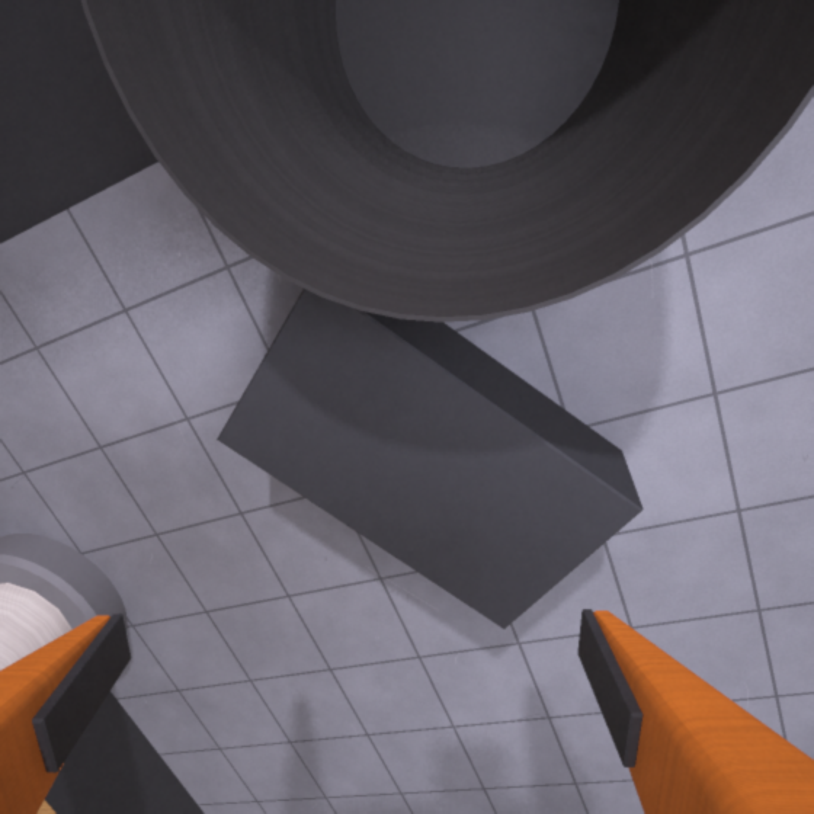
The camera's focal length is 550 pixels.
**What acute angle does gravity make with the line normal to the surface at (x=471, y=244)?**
69°

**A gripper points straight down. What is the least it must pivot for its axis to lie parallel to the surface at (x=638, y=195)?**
20°

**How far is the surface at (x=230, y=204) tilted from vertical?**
14°

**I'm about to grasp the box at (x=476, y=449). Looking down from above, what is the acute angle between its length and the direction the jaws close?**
34°

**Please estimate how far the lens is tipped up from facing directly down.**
26°

